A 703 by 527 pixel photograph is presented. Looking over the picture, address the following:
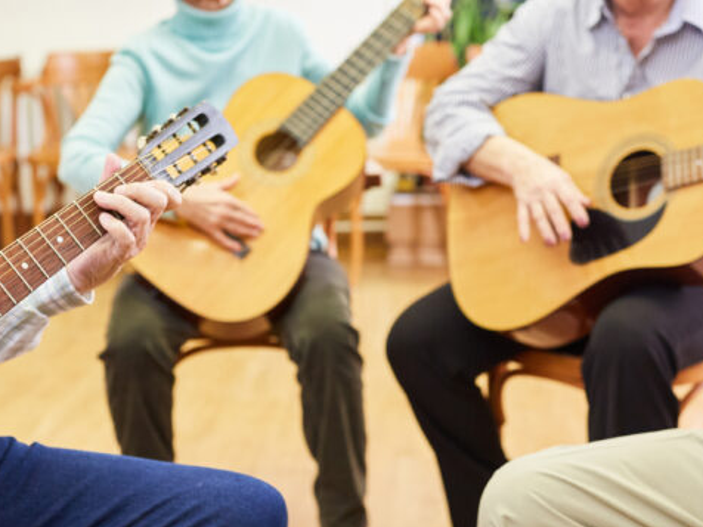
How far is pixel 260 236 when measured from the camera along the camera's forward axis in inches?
91.1

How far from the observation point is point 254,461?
3.01 m

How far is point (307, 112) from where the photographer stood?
2389 millimetres

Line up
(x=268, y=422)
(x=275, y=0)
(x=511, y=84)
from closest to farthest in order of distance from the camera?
1. (x=511, y=84)
2. (x=268, y=422)
3. (x=275, y=0)

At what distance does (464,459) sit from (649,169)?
2.10ft

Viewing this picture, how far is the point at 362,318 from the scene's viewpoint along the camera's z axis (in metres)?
4.28

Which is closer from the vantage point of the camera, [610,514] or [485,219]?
[610,514]

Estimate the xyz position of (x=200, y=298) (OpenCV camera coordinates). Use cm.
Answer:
(-29, 7, 229)

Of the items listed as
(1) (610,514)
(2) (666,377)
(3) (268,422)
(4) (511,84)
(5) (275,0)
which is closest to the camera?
(1) (610,514)

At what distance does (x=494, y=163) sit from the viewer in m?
2.20

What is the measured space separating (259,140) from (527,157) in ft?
1.81

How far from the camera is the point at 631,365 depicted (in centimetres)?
198

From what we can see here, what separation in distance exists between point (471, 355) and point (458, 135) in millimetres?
413

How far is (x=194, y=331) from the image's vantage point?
2340 mm

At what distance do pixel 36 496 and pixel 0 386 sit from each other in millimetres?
2323

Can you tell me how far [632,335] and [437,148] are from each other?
562 millimetres

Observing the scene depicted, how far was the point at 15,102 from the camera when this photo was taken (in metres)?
5.32

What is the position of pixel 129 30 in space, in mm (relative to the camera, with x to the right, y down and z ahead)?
(-1070, -1123, 5774)

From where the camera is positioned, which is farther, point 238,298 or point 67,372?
point 67,372

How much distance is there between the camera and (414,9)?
2.35 meters

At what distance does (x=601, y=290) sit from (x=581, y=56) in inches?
19.4

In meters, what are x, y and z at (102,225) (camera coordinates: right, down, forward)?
(-0.30, -0.05, 1.46)

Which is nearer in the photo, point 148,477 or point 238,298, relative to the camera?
point 148,477
